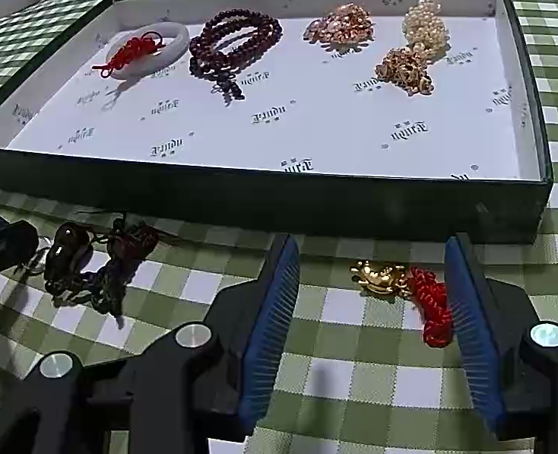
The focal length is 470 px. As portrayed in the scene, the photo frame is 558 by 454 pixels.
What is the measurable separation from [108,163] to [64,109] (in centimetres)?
15.2

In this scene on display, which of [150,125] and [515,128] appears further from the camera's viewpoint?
[150,125]

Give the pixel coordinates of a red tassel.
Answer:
(433, 315)

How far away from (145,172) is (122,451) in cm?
11.0

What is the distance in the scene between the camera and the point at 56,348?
7.08 inches

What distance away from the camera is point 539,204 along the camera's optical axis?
0.144m

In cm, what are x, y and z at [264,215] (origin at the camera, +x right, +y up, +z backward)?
(-0.6, 0.5, -19.0)

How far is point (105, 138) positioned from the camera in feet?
0.892

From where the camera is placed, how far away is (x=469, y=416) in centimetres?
13.0

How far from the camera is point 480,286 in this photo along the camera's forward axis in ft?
0.300

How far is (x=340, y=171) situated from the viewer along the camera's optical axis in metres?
0.211

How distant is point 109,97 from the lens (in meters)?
0.303

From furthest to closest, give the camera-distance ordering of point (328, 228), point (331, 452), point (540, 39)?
point (540, 39), point (328, 228), point (331, 452)

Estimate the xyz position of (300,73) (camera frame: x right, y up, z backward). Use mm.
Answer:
(12, 93, -274)

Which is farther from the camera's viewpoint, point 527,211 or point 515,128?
point 515,128

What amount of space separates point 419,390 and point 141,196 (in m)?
0.140

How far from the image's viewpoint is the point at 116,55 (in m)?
0.298

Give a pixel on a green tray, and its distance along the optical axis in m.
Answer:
(251,194), 0.180 m

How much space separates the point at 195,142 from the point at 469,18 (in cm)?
20.4
